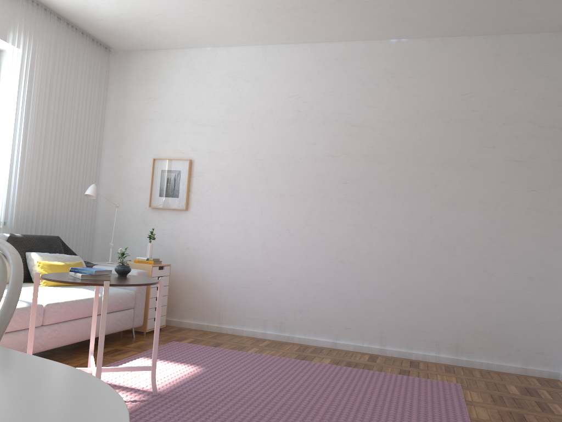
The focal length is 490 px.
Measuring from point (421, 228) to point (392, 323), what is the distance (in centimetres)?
89

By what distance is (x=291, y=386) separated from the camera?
3.19m

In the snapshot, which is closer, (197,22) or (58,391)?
(58,391)

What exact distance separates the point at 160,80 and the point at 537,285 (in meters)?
4.17

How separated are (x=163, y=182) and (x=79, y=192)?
0.85 metres

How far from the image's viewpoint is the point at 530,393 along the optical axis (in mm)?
3495

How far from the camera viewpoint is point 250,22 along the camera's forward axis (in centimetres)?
443

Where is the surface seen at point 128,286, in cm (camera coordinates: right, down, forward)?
(-78, 34, 250)

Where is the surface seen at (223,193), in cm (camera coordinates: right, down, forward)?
(-59, -26, 494)

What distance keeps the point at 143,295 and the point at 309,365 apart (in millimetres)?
1591

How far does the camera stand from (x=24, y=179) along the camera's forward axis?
4.30m

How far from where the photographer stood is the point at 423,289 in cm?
433

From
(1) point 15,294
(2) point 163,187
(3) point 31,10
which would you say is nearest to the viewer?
(1) point 15,294

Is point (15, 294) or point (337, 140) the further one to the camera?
point (337, 140)

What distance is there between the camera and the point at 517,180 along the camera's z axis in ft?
13.7

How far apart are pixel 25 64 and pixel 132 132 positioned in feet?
4.25

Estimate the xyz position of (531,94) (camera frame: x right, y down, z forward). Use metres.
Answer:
(2.15, -1.08, 4.18)

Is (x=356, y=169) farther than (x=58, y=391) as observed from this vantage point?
Yes

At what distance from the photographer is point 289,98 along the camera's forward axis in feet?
15.8

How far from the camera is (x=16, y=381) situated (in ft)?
1.82

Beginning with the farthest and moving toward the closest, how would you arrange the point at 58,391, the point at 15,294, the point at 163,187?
the point at 163,187
the point at 15,294
the point at 58,391

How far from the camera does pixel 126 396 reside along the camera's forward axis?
9.06 ft

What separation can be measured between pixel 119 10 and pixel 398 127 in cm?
274
